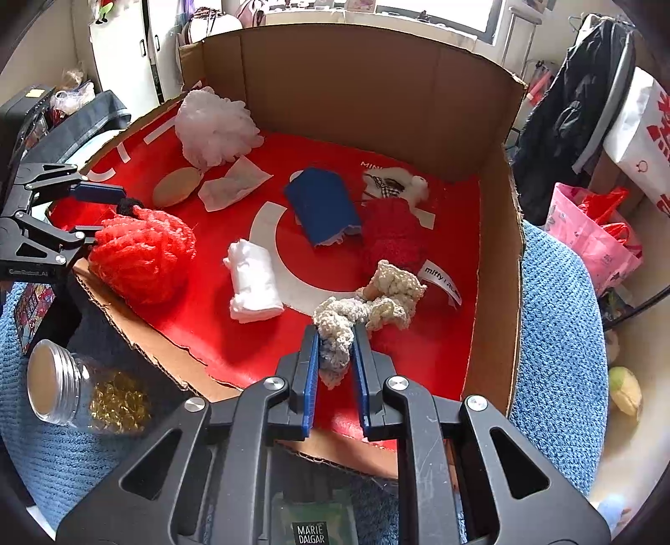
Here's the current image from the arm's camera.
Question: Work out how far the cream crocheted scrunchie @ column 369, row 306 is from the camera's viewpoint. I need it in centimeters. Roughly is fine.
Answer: 13

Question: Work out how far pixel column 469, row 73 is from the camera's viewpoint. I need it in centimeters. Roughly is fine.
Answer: 15

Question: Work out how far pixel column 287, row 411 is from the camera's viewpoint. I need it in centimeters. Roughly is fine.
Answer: 7

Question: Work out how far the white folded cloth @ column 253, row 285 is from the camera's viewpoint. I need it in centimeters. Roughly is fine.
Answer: 14

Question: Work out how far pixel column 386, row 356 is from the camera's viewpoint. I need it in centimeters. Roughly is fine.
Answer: 10

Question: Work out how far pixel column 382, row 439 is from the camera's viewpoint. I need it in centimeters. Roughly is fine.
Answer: 7

